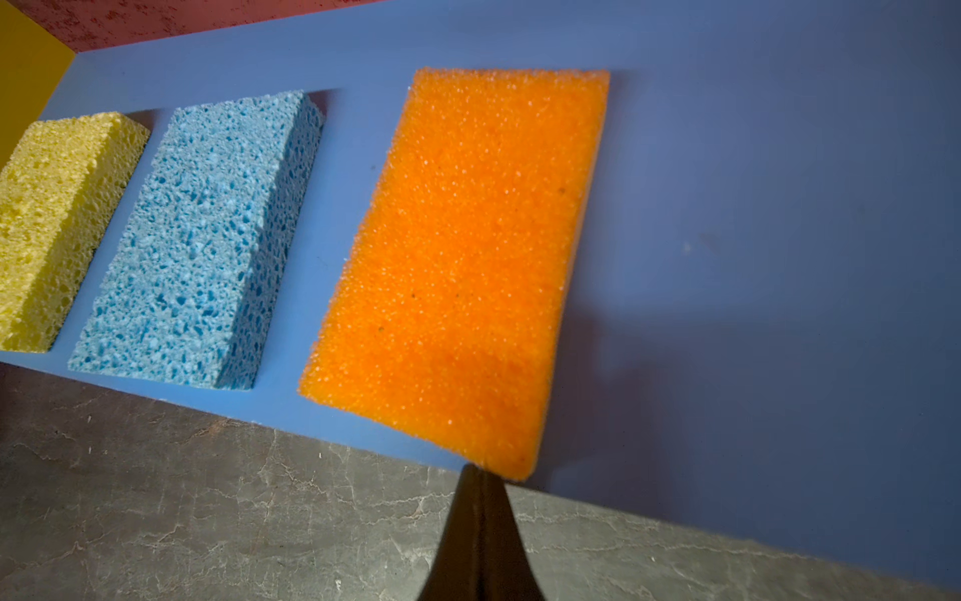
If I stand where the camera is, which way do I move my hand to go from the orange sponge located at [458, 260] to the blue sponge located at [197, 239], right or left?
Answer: left
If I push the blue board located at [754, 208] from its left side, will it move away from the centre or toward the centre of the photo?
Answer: away from the centre
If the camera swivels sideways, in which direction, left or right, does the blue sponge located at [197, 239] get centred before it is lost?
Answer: left
